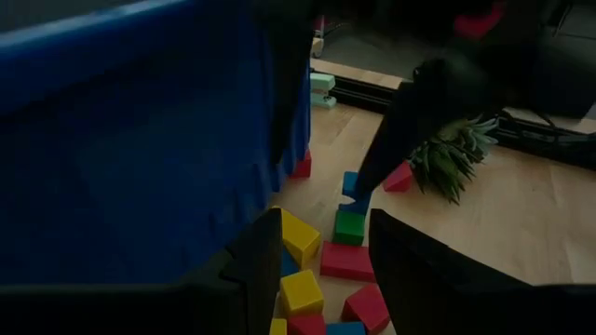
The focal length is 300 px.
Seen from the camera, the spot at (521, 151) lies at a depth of 47cm.
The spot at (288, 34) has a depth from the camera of 13cm.
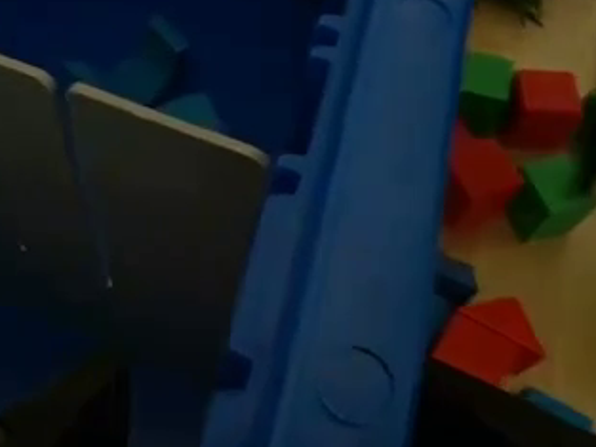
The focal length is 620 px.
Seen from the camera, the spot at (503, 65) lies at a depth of 35cm.
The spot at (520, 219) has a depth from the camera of 33cm.
